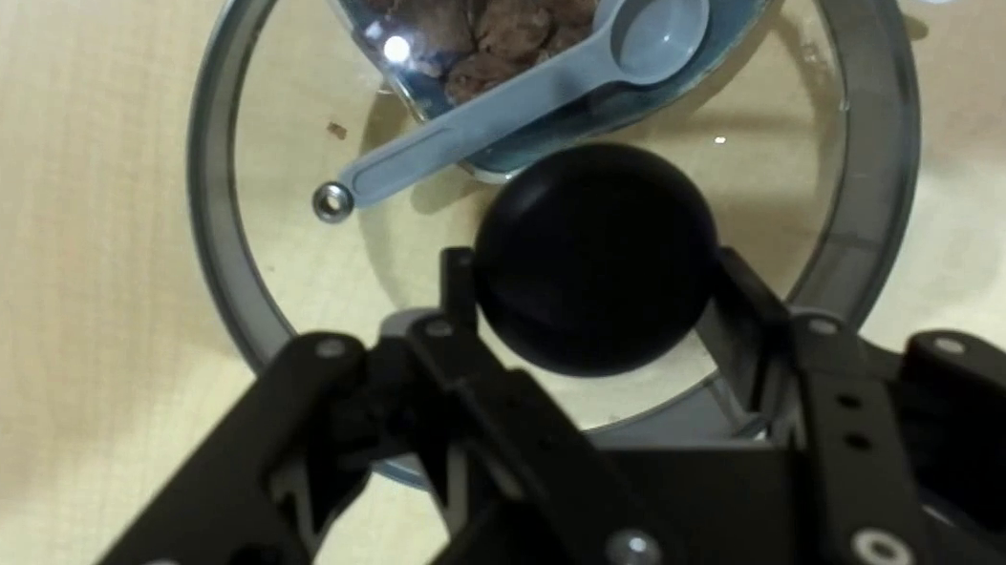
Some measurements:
**Range to the grey measuring spoon seen at column 507, row 105?**
Roughly 26.2 cm

**To pick up the black knob seen at column 596, row 259, how wide is it across?**
Roughly 5.3 cm

**I'd like the distance from the camera to the blue dish seen at column 560, row 130.**
Roughly 27.9 cm

**At what distance from the camera does the black knob seen at column 596, row 259 appear?**
Roughly 14.8 cm

